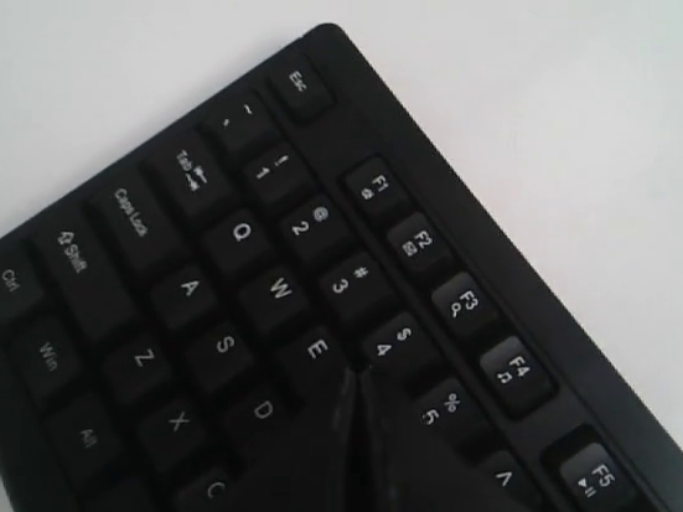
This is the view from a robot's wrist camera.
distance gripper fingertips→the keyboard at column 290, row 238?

~2.4 in

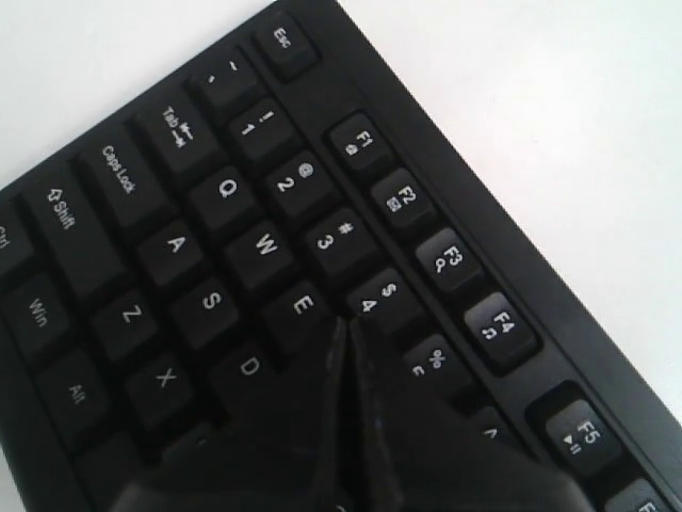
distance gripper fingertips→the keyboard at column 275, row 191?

~2.1 in

